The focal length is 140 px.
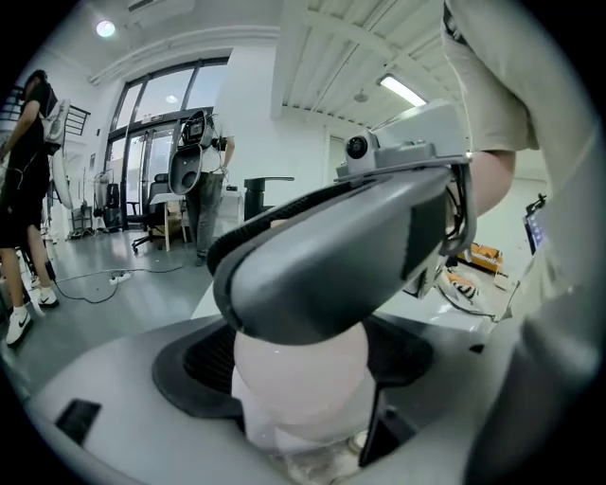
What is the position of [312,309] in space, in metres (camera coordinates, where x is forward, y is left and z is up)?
(0.088, -0.007, -0.044)

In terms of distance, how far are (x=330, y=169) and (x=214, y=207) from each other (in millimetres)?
2610

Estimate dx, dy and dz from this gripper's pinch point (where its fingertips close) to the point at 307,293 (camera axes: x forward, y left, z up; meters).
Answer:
(-0.022, 0.005, 0.021)

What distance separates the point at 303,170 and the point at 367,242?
9.985 ft

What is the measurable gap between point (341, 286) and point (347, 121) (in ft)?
12.672

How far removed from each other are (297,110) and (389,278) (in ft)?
11.513

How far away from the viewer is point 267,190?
8.823 ft

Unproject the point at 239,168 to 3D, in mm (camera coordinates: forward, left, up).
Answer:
(2421, 1192, 1415)

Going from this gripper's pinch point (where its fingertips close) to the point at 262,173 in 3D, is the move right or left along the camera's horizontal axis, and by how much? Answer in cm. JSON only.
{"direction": "left", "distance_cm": 76.4}

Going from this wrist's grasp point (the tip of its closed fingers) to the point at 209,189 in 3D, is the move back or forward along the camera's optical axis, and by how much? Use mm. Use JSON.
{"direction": "forward", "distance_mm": 1196}

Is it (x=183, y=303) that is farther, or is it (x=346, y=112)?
(x=346, y=112)

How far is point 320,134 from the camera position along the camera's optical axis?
8.619ft

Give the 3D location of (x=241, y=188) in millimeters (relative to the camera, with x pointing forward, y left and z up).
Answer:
(2542, 1149, 1028)

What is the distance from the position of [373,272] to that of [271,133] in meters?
3.225

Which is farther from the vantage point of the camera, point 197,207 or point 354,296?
point 197,207

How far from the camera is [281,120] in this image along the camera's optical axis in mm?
2356

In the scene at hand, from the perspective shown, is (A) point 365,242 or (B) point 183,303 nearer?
(A) point 365,242

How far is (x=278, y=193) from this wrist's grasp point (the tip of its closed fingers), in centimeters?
288.1

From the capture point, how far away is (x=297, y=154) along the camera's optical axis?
8.645 feet

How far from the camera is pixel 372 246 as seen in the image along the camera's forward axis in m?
0.088

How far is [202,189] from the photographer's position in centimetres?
127.3

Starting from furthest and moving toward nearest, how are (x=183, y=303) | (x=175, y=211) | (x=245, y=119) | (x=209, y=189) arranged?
1. (x=245, y=119)
2. (x=175, y=211)
3. (x=209, y=189)
4. (x=183, y=303)

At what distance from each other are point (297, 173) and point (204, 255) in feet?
7.454

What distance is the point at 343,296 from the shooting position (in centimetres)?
8.9

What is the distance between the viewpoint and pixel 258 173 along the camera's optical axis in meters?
2.551

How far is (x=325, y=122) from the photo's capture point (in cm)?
252.6

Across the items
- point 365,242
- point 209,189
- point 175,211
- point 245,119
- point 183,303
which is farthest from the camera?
point 245,119
